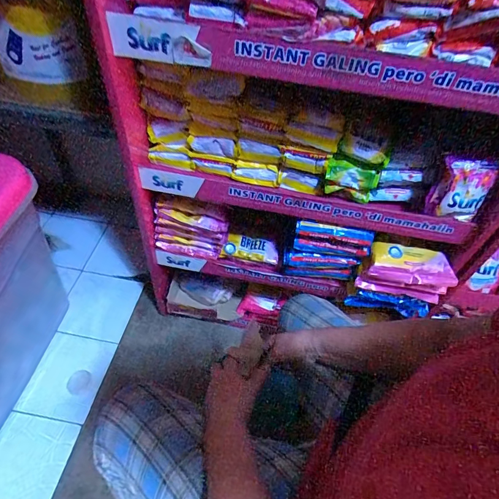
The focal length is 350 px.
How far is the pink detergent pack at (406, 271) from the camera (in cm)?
65.1
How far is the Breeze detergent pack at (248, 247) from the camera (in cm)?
76.5
